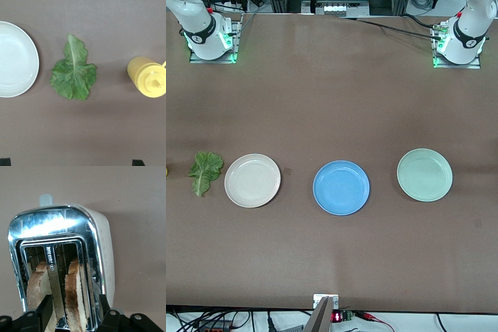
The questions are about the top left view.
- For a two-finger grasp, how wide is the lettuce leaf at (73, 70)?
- 11.0 cm
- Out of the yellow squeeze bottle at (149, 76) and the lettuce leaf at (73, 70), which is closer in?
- The yellow squeeze bottle
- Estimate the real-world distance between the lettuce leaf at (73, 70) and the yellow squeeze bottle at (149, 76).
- 22.0 cm
